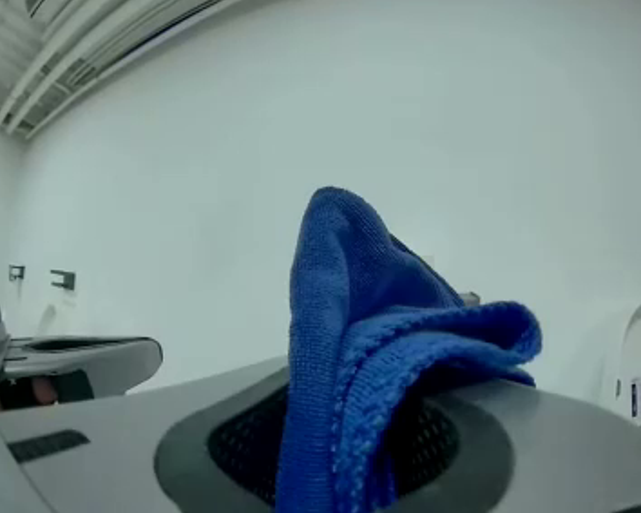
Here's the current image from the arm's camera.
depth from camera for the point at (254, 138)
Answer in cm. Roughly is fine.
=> 99 centimeters.
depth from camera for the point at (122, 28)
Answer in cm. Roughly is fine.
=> 125 centimeters.
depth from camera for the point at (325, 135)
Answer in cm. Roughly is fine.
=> 88 centimeters.
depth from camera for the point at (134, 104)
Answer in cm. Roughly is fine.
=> 140 centimeters.
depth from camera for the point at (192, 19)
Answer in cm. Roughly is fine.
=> 121 centimeters.
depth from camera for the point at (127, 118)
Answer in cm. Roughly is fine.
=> 139 centimeters.
